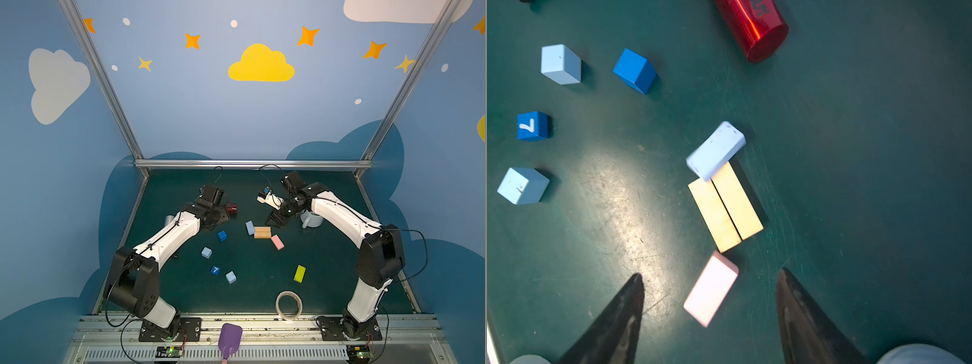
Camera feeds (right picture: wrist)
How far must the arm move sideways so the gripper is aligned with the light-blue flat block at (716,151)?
1.6 centimeters right
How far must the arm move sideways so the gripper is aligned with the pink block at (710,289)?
0.9 centimeters right
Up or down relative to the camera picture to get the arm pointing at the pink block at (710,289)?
down
